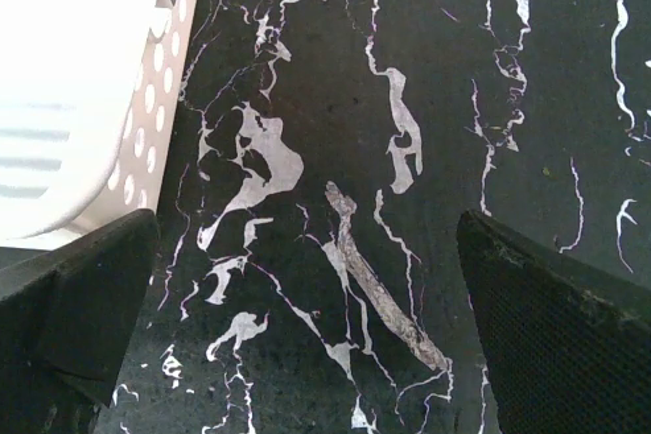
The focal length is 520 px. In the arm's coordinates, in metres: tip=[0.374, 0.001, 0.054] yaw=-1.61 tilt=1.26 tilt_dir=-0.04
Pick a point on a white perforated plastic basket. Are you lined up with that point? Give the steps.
White perforated plastic basket: pixel (32, 133)
Going straight down, the gripper lands at: (308, 249)
Error right in the picture ≈ -0.106 m
Error up in the picture ≈ 0.042 m
Picture right, in the arm's axes = (cos(yaw), sin(yaw)) = (cos(-1.61), sin(-1.61)) = (-0.039, -0.999)
Picture up, in the arm's axes = (-sin(yaw), cos(yaw)) = (0.999, -0.039)
Move = error right · picture right + error up · picture up = -0.106 · (-0.039, -0.999) + 0.042 · (0.999, -0.039) = (0.046, 0.104) m
New position = tip + move = (0.374, 0.001) + (0.046, 0.104) = (0.420, 0.105) m
Length of the move = √(0.046² + 0.104²) = 0.114 m
Lined up (within 0.02 m)? 0.114 ≥ 0.02, so no
